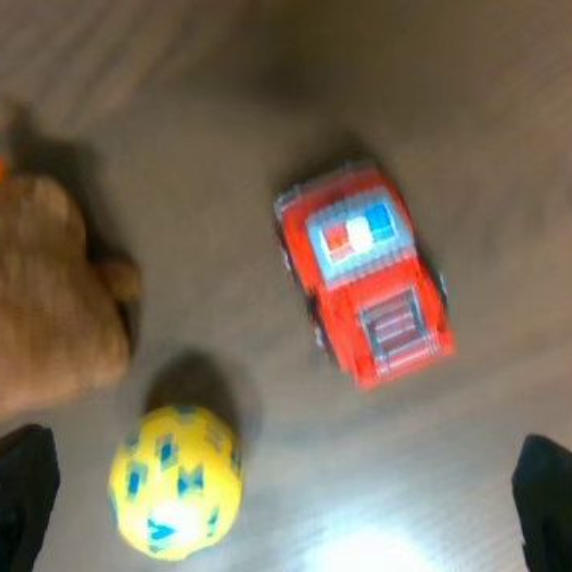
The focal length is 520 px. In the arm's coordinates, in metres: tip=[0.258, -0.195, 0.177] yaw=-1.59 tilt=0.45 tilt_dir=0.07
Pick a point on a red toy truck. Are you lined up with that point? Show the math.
Red toy truck: pixel (372, 286)
Going straight down, the gripper lands at: (293, 354)
Offset right in the picture ≈ 0.033 m
Offset up in the picture ≈ 0.036 m
Picture right, in the arm's axes = (cos(yaw), sin(yaw)) = (cos(-1.59), sin(-1.59)) = (-0.019, -1.000)
Picture up, in the arm's axes = (-sin(yaw), cos(yaw)) = (1.000, -0.019)
Move = offset right × picture right + offset up × picture up = 0.033 × (-0.019, -1.000) + 0.036 × (1.000, -0.019) = (0.035, -0.034) m
New position = tip + move = (0.258, -0.195) + (0.035, -0.034) = (0.293, -0.229) m
Length of the move = √(0.035² + (-0.034)²) = 0.049 m
Lined up (within 0.02 m)? 0.049 ≥ 0.02, so no
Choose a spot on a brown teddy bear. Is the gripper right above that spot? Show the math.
Brown teddy bear: pixel (16, 331)
Going straight down, the gripper lands at: (293, 354)
Offset right in the picture ≈ -0.112 m
Offset up in the picture ≈ 0.017 m
Picture right, in the arm's axes = (cos(yaw), sin(yaw)) = (cos(-1.59), sin(-1.59)) = (-0.019, -1.000)
Picture up, in the arm's axes = (-sin(yaw), cos(yaw)) = (1.000, -0.019)
Move = offset right × picture right + offset up × picture up = -0.112 × (-0.019, -1.000) + 0.017 × (1.000, -0.019) = (0.019, 0.112) m
New position = tip + move = (0.258, -0.195) + (0.019, 0.112) = (0.277, -0.083) m
Length of the move = √(0.019² + 0.112²) = 0.114 m
Lined up (within 0.02 m)? 0.114 ≥ 0.02, so no
